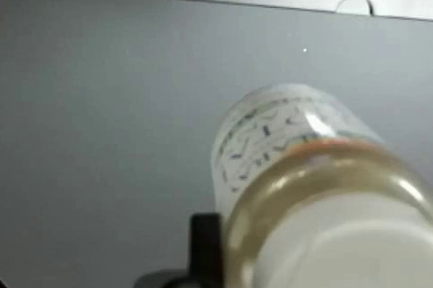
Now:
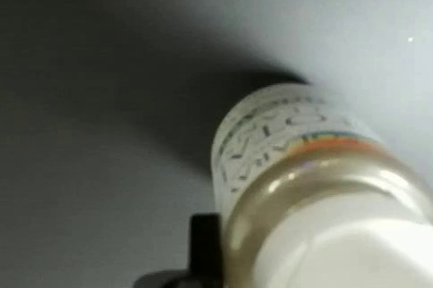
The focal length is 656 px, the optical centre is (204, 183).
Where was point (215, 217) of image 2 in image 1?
on the gripper
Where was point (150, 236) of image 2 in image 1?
[144, 118]
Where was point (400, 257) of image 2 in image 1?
moved
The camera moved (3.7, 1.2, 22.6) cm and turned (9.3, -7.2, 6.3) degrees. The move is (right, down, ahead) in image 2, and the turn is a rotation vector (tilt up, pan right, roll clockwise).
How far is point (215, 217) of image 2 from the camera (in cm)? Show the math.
Match in image 1: it moves with the camera, so can't triangulate
Estimated depth: about 15.8 cm
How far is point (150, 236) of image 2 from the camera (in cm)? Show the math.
Match in image 1: (144, 118)
Lens distortion: small
Corrected for the turn = (144, 118) rotated by (-9.3, 7.2, -6.3) degrees = (226, 227)
Disparity in x = 226 - 150 = 76 px
Pixels from centre = 226 - 204 = 22 px
Depth = (focal length * move right - pixels from centre * move ahead) / disparity = (656 * 3.7 - 22 * 22.6) / 76 = (2427.2 - 497.2) / 76 = 1930 / 76 = 25.4 cm
